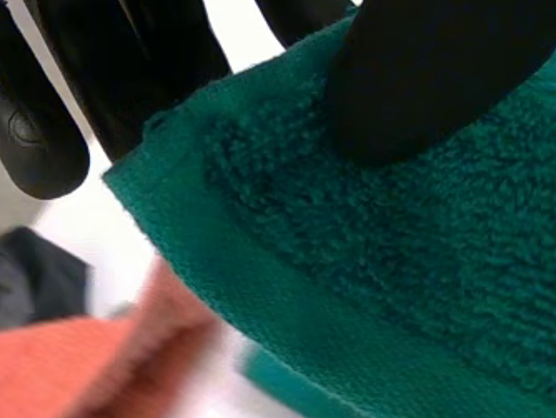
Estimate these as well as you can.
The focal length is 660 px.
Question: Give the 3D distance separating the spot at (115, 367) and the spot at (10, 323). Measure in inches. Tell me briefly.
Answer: About 4.8 inches.

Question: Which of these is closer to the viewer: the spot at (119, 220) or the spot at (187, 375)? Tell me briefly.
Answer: I'd say the spot at (187, 375).

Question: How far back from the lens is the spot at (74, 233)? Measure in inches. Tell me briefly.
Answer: Estimated at 20.0 inches.

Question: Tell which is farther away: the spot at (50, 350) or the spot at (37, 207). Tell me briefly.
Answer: It's the spot at (37, 207).

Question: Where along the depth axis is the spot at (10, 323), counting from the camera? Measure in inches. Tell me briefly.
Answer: The depth is 13.6 inches.

